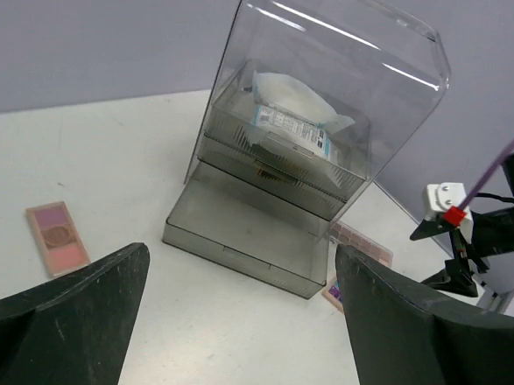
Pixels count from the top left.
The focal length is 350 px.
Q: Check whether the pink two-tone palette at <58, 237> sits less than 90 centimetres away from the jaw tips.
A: Yep
